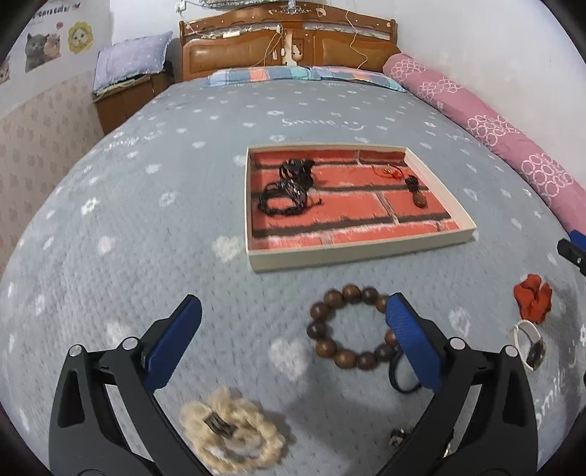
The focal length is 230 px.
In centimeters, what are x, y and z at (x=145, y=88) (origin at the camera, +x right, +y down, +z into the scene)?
(-104.7, -102.7, 110.4)

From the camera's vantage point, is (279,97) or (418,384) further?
(279,97)

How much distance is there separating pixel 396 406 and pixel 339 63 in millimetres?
1909

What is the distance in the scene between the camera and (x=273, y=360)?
182 mm

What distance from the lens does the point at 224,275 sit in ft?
0.793

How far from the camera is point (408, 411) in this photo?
13.9 cm

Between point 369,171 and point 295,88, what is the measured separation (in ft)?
2.689

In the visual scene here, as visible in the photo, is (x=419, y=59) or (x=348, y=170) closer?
(x=348, y=170)

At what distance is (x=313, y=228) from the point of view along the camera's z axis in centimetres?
29.2

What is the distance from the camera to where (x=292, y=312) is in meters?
0.215

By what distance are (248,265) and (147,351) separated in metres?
0.194

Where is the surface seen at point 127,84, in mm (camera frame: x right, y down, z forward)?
(-1187, -1072, 1021)

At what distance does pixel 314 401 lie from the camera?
0.156m

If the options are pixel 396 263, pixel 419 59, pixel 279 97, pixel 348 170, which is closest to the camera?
pixel 396 263

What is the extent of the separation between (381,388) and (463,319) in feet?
0.443

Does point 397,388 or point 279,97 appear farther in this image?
point 279,97

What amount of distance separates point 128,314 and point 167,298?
0.182 ft

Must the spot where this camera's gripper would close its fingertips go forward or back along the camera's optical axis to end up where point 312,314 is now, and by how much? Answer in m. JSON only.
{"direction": "forward", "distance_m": 0.072}

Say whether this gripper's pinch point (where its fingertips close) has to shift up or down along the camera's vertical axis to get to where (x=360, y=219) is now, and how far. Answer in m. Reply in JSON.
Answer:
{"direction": "up", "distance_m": 0.055}

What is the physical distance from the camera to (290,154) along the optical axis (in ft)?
1.307

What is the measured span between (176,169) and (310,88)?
34.21 inches

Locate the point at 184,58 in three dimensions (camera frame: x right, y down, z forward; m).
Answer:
(-0.842, -1.355, 1.202)

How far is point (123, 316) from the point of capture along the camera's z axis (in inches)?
7.48

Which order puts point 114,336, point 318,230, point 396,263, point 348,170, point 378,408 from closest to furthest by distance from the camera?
point 378,408
point 114,336
point 396,263
point 318,230
point 348,170

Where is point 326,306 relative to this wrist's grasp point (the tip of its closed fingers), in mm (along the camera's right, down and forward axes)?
(32, 35, 76)

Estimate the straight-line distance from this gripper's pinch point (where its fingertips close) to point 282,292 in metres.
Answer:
0.105

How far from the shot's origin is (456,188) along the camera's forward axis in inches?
15.04
